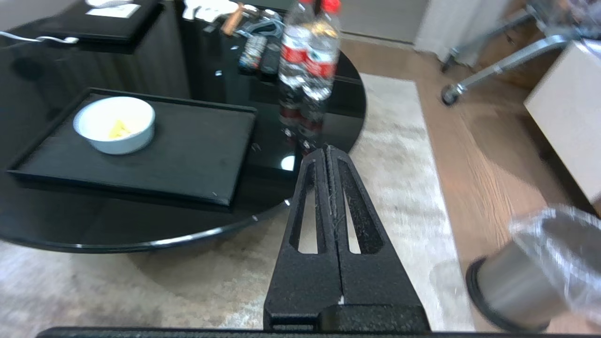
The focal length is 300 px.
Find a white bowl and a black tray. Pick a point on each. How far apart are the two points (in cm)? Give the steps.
White bowl: at (96, 118), depth ≈ 54.1 cm
Black tray: at (184, 168), depth ≈ 51.7 cm
Difference across the image ≈ 19.2 cm
Depth difference = 54.1 − 51.7 = 2.4 cm
Straight-line distance = √(difference across the image² + depth difference²) = √(19.2² + 2.4²) = 19.3 cm
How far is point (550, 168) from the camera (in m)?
1.346
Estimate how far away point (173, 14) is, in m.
0.968
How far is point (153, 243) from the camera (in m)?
0.420
